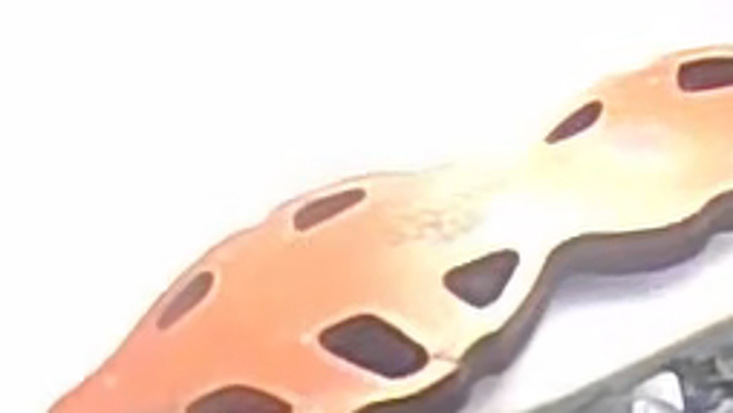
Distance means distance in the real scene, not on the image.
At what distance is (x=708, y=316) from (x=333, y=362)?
14.6 centimetres

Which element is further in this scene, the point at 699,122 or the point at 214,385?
the point at 699,122

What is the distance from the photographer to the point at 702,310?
2.162 ft

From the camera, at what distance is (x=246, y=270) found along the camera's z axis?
675 mm

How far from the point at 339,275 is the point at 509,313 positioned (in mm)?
66

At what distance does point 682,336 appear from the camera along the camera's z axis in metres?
0.66

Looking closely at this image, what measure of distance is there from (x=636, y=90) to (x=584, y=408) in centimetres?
16.0

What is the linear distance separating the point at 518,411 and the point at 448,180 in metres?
0.10

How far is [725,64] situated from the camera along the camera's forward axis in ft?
2.35

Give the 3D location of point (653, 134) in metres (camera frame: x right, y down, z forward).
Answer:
(0.114, -0.029, 0.699)

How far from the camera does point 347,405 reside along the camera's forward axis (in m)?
0.60

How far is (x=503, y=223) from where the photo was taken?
67.0 centimetres

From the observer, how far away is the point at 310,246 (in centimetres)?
67.1

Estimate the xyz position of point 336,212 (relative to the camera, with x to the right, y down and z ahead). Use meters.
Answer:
(-0.012, 0.002, 0.682)

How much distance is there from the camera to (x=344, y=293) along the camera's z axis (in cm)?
64.2

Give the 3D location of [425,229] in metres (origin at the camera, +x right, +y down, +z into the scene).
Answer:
(0.023, 0.009, 0.673)

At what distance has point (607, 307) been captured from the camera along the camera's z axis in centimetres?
65.2

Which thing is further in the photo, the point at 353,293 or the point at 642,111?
the point at 642,111

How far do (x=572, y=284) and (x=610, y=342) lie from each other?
2.6 centimetres

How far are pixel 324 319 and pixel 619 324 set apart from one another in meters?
0.11
